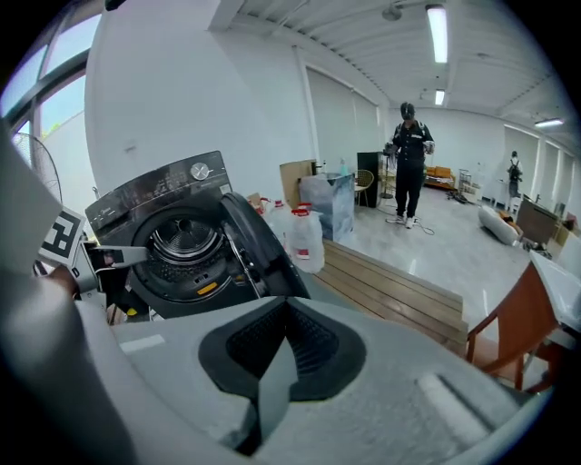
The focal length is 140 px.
In camera coordinates, the point at (x=338, y=262) has a depth of 1.15 m.
From where the picture was taken, the point at (x=214, y=272) is about 0.62 m away.
The point at (x=372, y=202) has a depth from the camera of 2.33 m.
